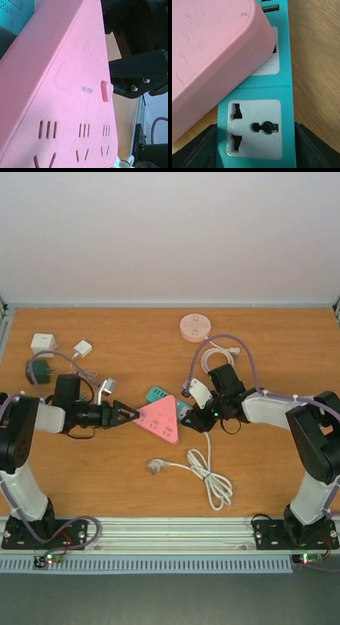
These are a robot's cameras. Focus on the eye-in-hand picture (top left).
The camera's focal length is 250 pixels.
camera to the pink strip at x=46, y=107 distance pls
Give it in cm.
10.6 cm
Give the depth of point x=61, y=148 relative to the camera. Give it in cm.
12.0 cm
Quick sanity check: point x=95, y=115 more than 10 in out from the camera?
No
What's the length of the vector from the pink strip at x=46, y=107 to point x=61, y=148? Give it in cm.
2.6 cm
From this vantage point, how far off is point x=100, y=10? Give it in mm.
173 mm
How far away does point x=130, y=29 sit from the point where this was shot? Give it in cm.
26.4 cm
